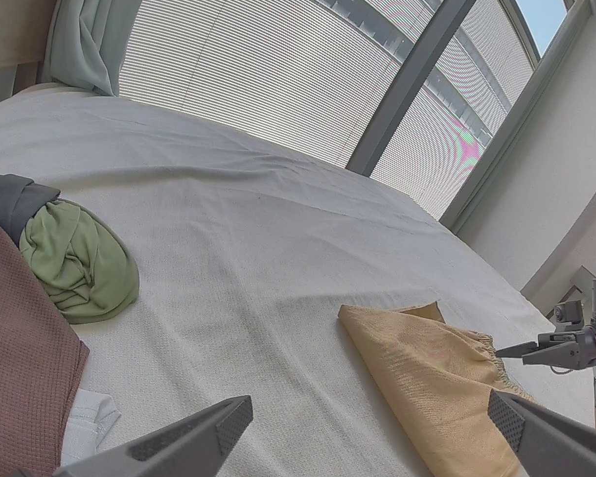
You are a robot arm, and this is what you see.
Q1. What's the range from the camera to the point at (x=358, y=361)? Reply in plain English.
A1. The depth is 0.247m.

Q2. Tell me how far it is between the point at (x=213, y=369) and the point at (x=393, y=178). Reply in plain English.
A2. The distance is about 1.601m.

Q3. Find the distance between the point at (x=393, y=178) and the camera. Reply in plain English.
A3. Estimated at 1.555m.

